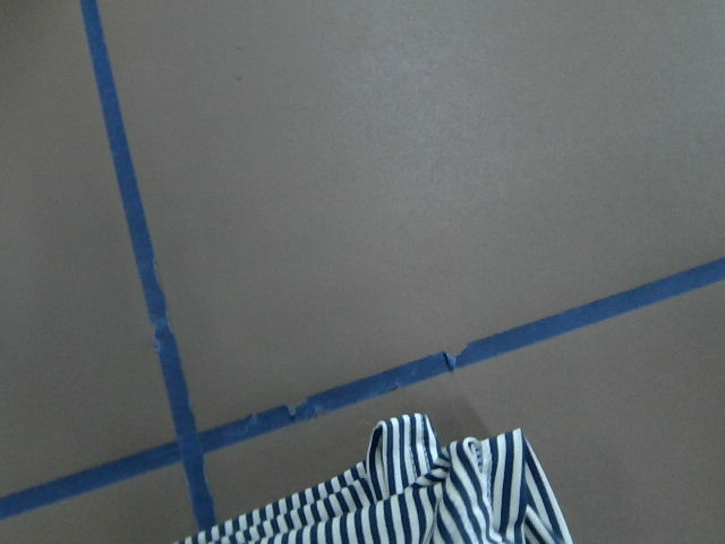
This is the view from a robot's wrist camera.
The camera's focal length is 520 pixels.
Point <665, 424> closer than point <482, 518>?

No

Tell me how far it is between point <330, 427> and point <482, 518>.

75 mm

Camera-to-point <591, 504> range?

224 mm

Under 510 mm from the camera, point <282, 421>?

Yes

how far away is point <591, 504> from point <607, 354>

66 mm

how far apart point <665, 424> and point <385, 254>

148 mm

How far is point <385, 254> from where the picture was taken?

260 mm

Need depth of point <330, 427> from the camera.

237 mm

